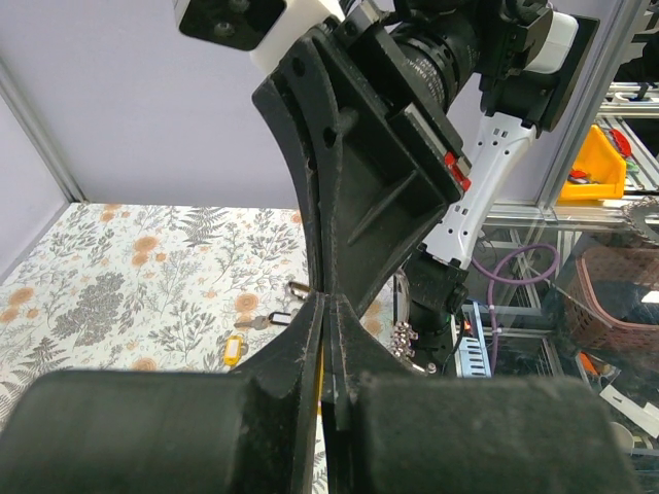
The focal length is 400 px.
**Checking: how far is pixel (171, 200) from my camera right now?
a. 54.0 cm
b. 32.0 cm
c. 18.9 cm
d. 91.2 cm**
d

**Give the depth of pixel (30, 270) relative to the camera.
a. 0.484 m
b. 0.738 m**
b

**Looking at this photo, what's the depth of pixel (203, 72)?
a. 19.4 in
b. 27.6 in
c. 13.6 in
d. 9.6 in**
b

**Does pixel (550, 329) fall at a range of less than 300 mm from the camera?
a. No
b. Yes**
a

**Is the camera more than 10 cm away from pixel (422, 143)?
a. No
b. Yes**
b

